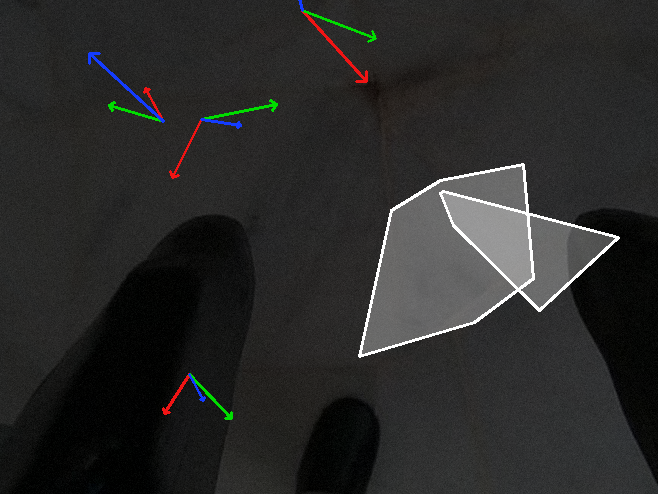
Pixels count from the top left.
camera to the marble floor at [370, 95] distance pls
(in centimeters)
71.5 centimeters

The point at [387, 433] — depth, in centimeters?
66.4 centimeters

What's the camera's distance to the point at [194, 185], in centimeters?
72.1 centimeters

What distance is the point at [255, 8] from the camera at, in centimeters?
74.8 centimeters

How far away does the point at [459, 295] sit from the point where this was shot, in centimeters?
67.5 centimeters

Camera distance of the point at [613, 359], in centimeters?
8.9 centimeters

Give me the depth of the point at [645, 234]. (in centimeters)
8.2 centimeters

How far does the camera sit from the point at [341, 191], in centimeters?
70.2 centimeters

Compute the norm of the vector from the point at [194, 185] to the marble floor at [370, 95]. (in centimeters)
23.1 centimeters

